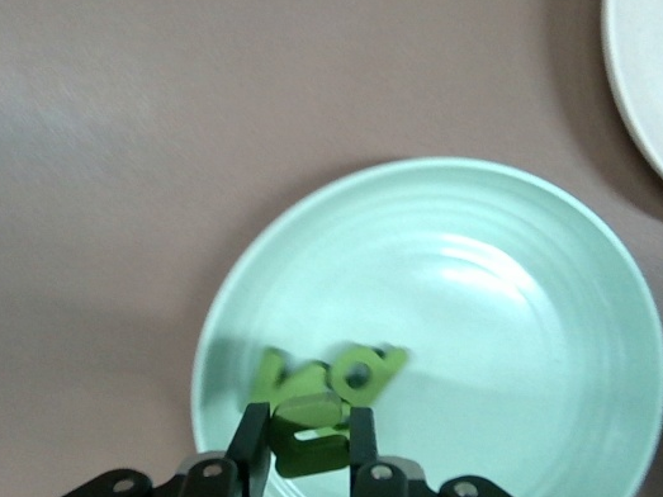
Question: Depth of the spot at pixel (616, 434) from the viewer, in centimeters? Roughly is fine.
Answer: 21

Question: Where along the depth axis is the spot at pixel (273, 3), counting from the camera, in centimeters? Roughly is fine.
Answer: 20

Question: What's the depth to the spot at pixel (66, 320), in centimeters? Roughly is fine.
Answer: 21

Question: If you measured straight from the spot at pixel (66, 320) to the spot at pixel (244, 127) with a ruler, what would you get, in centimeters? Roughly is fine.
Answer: 11

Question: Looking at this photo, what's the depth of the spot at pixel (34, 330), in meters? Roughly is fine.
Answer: 0.21

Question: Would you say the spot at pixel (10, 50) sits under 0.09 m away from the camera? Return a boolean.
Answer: false

